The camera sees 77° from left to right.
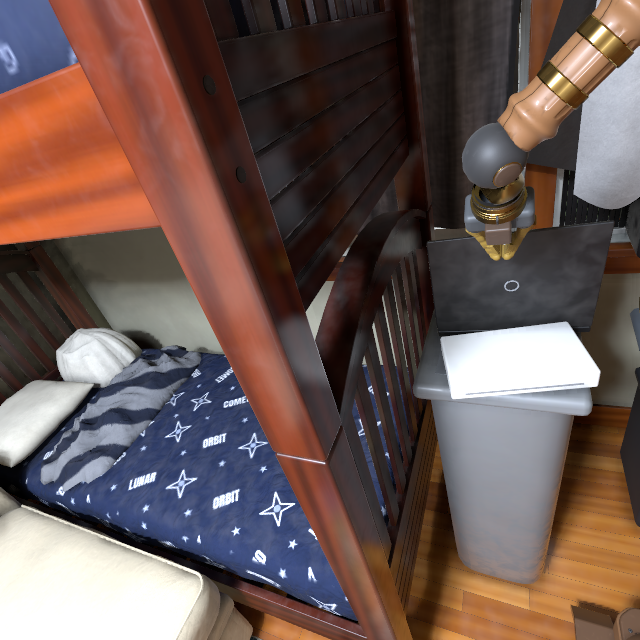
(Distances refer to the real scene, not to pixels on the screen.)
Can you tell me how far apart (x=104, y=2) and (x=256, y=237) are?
0.192 metres

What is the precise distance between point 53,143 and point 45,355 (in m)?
2.095

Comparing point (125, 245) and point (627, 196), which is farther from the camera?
point (125, 245)

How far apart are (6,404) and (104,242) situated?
2.826 feet

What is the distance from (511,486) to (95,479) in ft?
4.482

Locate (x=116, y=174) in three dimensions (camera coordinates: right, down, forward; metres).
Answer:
(-0.187, -0.133, 0.365)

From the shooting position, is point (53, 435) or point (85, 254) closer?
point (53, 435)

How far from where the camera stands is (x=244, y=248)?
35.8 centimetres

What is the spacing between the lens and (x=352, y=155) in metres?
0.677

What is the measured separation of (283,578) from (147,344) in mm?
1800

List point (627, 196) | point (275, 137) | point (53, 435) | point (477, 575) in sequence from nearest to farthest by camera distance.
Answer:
point (275, 137) → point (627, 196) → point (477, 575) → point (53, 435)

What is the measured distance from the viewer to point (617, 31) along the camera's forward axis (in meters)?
0.353

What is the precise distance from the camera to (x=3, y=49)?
36.6 cm

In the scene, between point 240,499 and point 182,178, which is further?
point 240,499

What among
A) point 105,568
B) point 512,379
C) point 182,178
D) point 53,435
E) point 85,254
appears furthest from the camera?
point 85,254

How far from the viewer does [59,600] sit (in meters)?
1.055

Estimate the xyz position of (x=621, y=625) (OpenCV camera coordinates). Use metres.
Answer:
(0.718, 0.728, 0.948)

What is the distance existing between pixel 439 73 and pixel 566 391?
82.8cm

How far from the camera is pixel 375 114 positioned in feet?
2.571

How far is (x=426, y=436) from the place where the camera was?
1333mm

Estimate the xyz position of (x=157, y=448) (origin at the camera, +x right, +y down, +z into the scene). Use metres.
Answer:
(-0.605, 0.478, 1.481)

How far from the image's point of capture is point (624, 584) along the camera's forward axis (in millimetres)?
1162

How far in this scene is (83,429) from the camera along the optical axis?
4.994ft
